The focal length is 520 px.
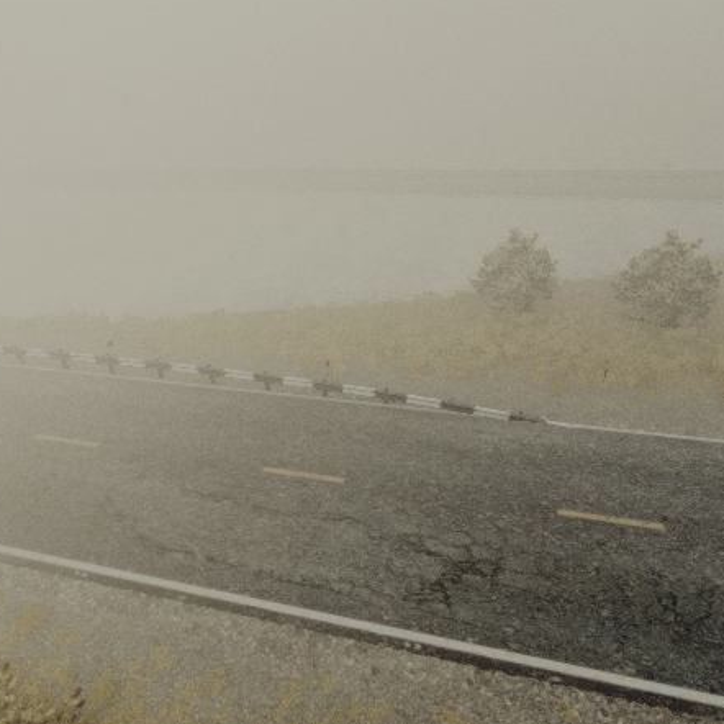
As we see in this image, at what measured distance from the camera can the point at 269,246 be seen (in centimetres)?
3297

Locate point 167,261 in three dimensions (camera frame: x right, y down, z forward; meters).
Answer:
(-11.60, -5.98, 31.79)

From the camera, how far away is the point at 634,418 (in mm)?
15194

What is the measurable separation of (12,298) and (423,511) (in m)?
26.0

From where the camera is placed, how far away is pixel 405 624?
9.88m

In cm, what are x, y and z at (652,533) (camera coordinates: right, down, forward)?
(636, 375, 1124)

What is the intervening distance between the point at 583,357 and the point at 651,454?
5.11m

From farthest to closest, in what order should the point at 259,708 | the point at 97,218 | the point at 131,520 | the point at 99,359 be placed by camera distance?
the point at 97,218 → the point at 99,359 → the point at 131,520 → the point at 259,708

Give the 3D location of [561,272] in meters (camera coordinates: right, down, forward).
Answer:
(9.87, -4.38, 26.02)

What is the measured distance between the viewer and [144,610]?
10689 mm

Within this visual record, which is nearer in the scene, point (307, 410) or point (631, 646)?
point (631, 646)

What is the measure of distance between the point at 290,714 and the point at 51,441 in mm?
10963

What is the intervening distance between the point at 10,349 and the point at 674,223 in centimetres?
3482

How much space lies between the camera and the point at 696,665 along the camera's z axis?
8850 mm

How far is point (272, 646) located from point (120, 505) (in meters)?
5.68

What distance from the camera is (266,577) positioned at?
36.0 ft

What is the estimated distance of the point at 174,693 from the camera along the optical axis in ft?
30.2

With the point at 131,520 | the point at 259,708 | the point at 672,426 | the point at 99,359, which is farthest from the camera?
the point at 99,359

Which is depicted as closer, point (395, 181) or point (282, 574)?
point (282, 574)
